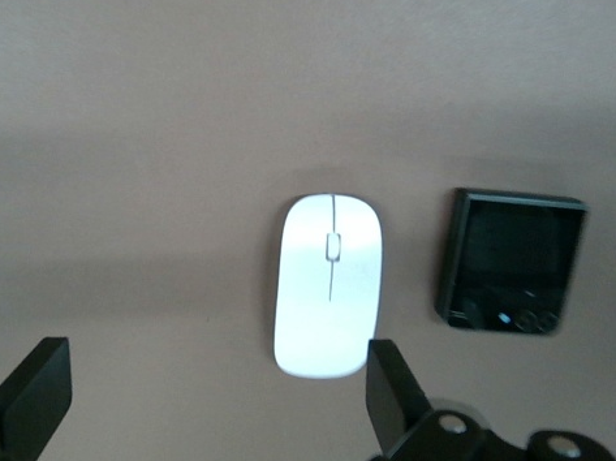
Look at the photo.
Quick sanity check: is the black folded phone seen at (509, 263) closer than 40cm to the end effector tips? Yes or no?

yes

